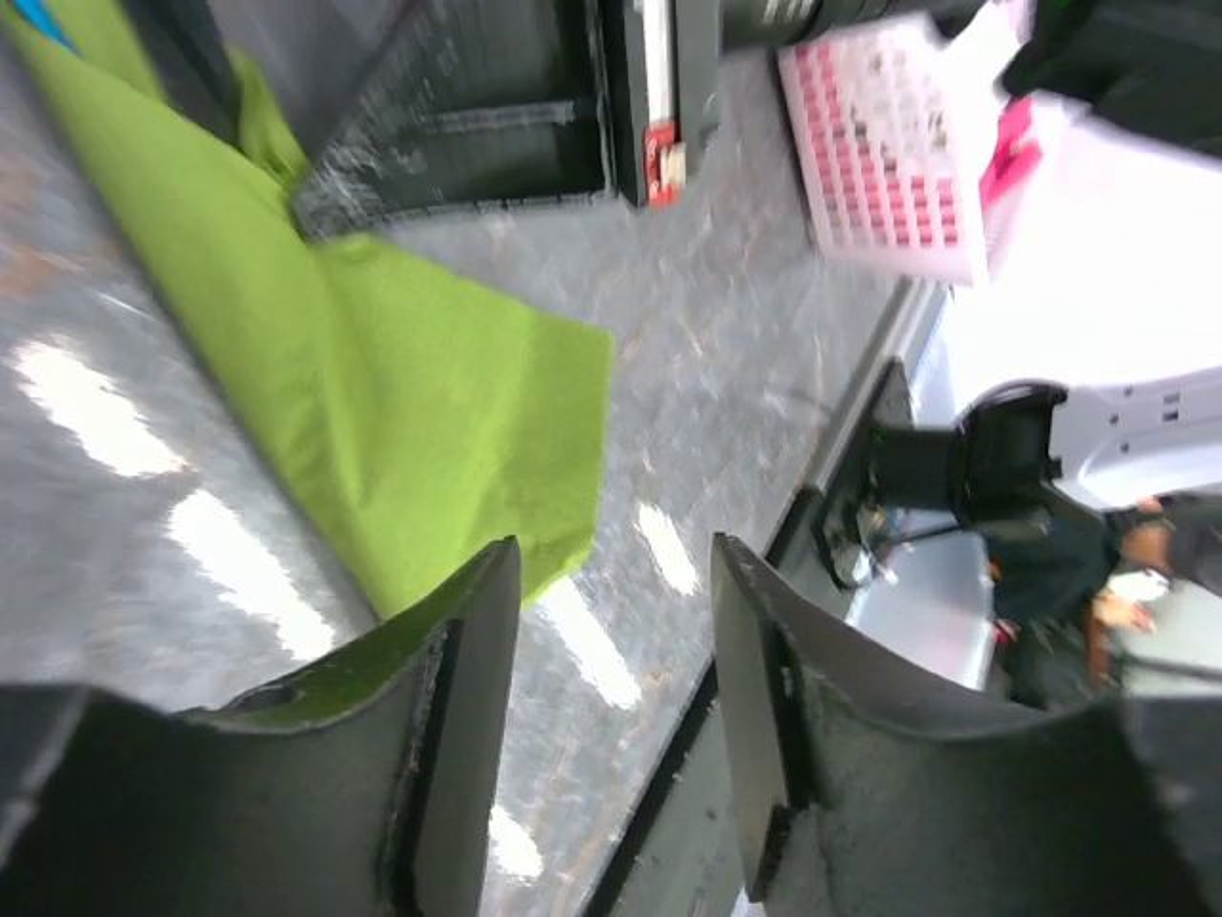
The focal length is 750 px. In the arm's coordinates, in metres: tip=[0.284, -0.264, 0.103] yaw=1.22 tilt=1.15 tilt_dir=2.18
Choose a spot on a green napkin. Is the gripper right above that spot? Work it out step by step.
Green napkin: pixel (426, 411)
Going straight down, the gripper lands at: (359, 524)
Error right in the picture ~ 0.026 m
Error up in the picture ~ 0.032 m
Picture right, in the arm's axes = (cos(yaw), sin(yaw)) = (cos(1.22), sin(1.22)) = (0.344, 0.939)
Picture up, in the arm's axes = (-sin(yaw), cos(yaw)) = (-0.939, 0.344)
Move = error right * picture right + error up * picture up = 0.026 * (0.344, 0.939) + 0.032 * (-0.939, 0.344) = (-0.021, 0.035) m
Goal = tip + move = (0.284, -0.264) + (-0.021, 0.035) = (0.263, -0.229) m
Length of the move = sqrt((-0.021)**2 + 0.035**2) = 0.041 m
Lined up (within 0.02 m)? 0.041 >= 0.02, so no
